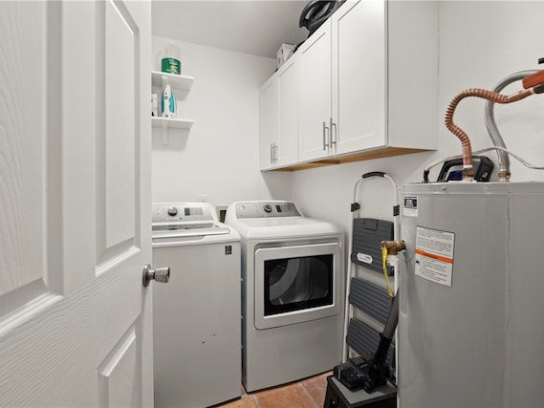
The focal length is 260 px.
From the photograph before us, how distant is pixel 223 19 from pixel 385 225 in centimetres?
196

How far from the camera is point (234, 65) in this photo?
254cm

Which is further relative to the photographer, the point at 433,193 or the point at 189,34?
the point at 189,34

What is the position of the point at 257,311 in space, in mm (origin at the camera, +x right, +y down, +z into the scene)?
(-94, 696, 1708)

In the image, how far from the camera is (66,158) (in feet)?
1.43

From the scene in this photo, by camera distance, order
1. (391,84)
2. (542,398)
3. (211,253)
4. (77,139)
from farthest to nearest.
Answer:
(211,253) > (391,84) > (542,398) > (77,139)

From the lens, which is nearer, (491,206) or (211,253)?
(491,206)

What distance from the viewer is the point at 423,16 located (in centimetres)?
132

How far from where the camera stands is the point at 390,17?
1.24 metres

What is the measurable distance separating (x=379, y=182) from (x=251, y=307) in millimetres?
1160

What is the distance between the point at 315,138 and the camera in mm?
1785

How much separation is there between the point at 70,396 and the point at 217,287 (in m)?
1.20

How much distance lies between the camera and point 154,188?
2.26 meters

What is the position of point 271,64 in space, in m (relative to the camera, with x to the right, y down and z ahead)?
(-0.01, -1.42, 2.68)

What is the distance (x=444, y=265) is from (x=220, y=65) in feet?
8.24

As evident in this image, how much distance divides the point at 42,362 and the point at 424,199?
0.85 m

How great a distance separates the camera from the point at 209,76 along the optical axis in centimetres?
245

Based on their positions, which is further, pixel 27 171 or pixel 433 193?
pixel 433 193

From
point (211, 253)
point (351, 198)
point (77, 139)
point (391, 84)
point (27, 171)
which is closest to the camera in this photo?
point (27, 171)

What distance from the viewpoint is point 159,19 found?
2.05 meters

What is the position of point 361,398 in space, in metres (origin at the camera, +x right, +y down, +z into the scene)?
(0.40, 0.87, 1.18)

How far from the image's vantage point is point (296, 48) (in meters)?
2.06

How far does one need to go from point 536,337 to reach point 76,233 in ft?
3.16
